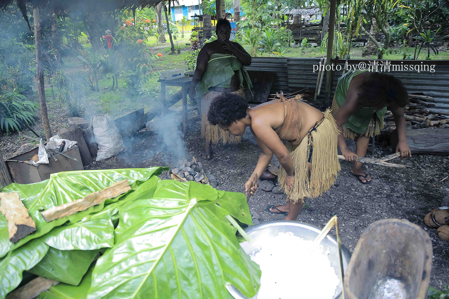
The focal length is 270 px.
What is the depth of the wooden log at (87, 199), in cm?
114.2
